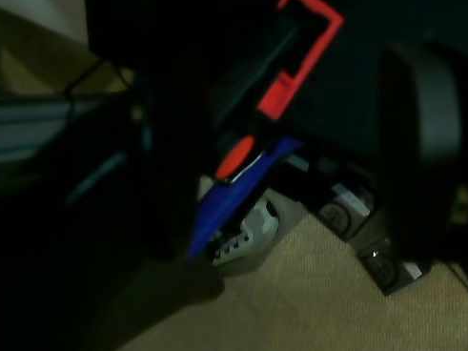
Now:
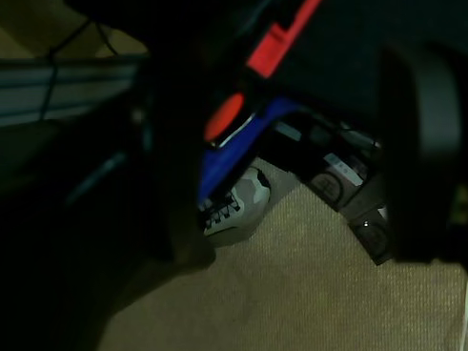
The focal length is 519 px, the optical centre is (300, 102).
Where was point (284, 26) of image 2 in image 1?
[291, 73]
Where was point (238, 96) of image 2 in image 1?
[249, 138]
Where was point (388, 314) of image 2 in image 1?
[398, 347]
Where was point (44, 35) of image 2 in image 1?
[61, 71]
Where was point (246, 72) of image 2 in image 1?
[256, 115]
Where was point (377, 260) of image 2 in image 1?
[386, 291]
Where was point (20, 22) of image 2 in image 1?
[36, 55]
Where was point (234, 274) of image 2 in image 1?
[242, 305]
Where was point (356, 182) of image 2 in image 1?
[364, 213]
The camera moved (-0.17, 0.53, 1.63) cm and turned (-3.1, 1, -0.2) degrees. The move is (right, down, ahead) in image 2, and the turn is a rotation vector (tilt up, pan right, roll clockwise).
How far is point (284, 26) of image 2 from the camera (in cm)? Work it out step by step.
In image 1: (291, 73)
Lens distortion: small
With the camera's turn undone = (291, 73) rotated by (3.1, -1, 0.2) degrees = (282, 45)
Parallax in y = 45 - 26 = 19 px
Pixels from centre = 45 - 102 = -57 px
Depth = (focal length * move down - pixels from centre * move ahead) / parallax = (519 * 0.53 - (-57) * 1.63) / 19 = (275.07 - (-92.91)) / 19 = 367.98 / 19 = 19.4 cm
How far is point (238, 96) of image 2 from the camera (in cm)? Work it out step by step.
In image 1: (249, 138)
Lens distortion: small
With the camera's turn undone = (249, 138) rotated by (3.1, -1, 0.2) degrees = (240, 110)
Parallax in y = 110 - 96 = 14 px
Pixels from centre = 110 - 102 = 8 px
Depth = (focal length * move down - pixels from centre * move ahead) / parallax = (519 * 0.53 - 8 * 1.63) / 14 = (275.07 - 13.04) / 14 = 262.03 / 14 = 18.7 cm
